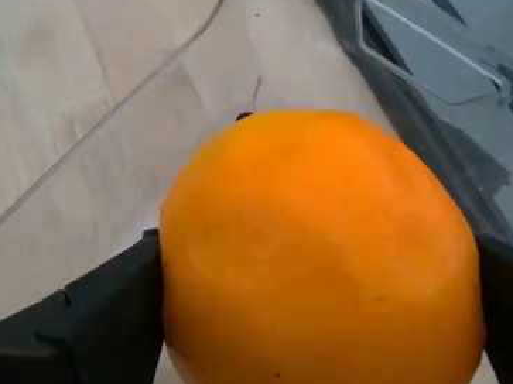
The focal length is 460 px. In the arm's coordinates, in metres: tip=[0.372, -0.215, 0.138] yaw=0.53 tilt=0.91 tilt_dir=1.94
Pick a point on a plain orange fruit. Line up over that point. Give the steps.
Plain orange fruit: pixel (321, 267)
Going straight down, the gripper lands at: (315, 248)
Gap right in the image: about -0.007 m
Gap up in the image: about -0.014 m
Image right, in the arm's axes = (cos(yaw), sin(yaw)) = (cos(0.53), sin(0.53)) = (0.863, 0.506)
Image up, in the arm's axes = (-sin(yaw), cos(yaw)) = (-0.506, 0.863)
Move = gap right * image right + gap up * image up = -0.007 * (0.863, 0.506) + (-0.014) * (-0.506, 0.863) = (0.001, -0.016) m
Goal = tip + move = (0.372, -0.215) + (0.001, -0.016) = (0.373, -0.231) m
Distance to move = sqrt(0.001^2 + (-0.016)^2) = 0.016 m
Lined up before moving (within 0.02 m)? 0.016 < 0.02, so yes
